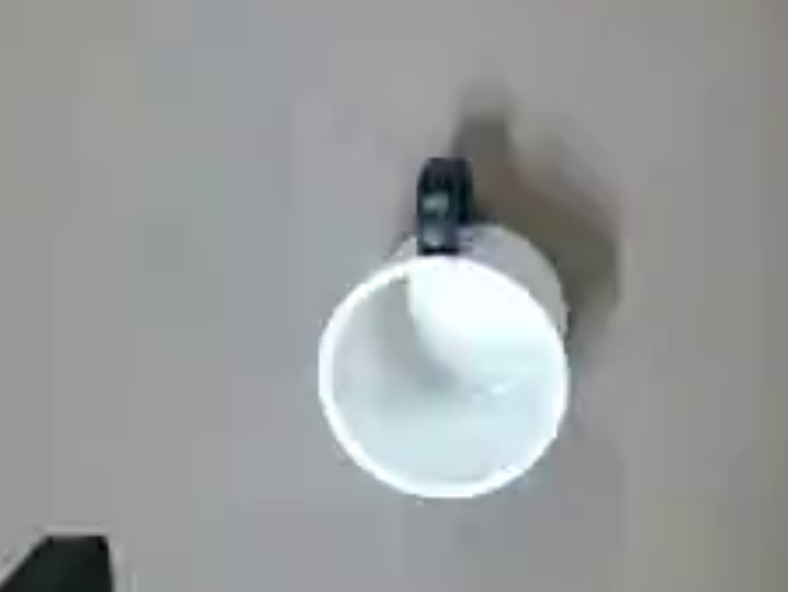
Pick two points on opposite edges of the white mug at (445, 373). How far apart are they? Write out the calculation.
Real size ≈ 11.1 cm
Edges: (379, 477), (529, 244)
Size in pixels = √((529 − 379)² + (477 − 244)²) = 277 px
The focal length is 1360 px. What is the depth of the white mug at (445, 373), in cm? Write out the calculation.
Distance from the camera = focal length × real size / size in pixels = 1360 × 11.1 / 277 = 54.5 cm
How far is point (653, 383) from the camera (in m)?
0.606
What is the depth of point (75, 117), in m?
0.594
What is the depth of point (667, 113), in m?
0.587
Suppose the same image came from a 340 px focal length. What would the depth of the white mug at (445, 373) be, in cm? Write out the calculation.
Distance from the camera = focal length × real size / size in pixels = 340 × 11.1 / 277 = 13.6 cm
